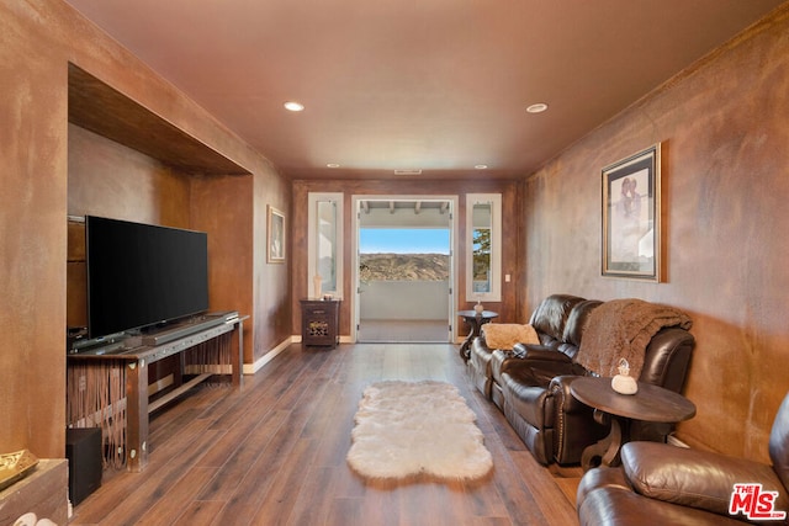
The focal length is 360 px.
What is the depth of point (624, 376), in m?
1.954
